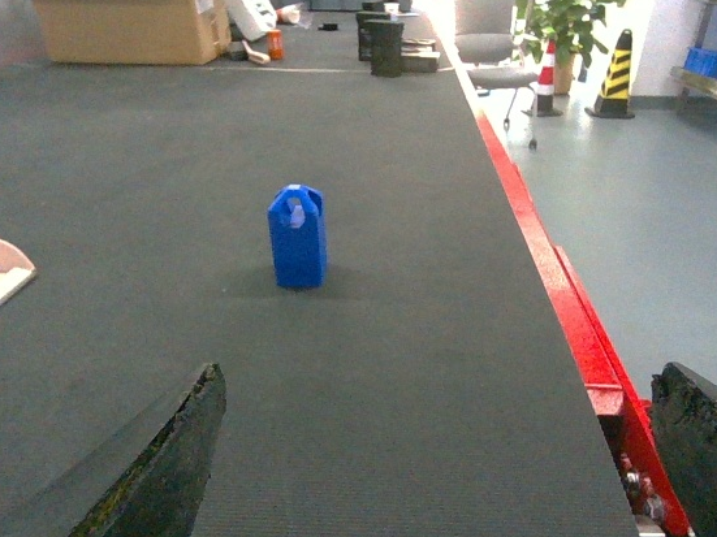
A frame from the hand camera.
Prompt: I'd like to know how much farther point (203, 39) is than point (532, 221) from where the camera is. Use cm. Just the number.
Response: 86.3

Prompt: How far is point (581, 460) from point (212, 476)? Use cm. Just the number.
Response: 23.9

Prompt: Tell which is farther away: point (81, 241) or point (581, 460).
Response: point (81, 241)

Prompt: Are the camera and point (178, 141) separated by more than 50 cm?
Response: Yes.

Prompt: Point (212, 476) — depth? Use cm. Just the number.
Response: 33.5

Prompt: For this image, determine the depth of point (372, 453). Use cm. Just the number.
Response: 34.7

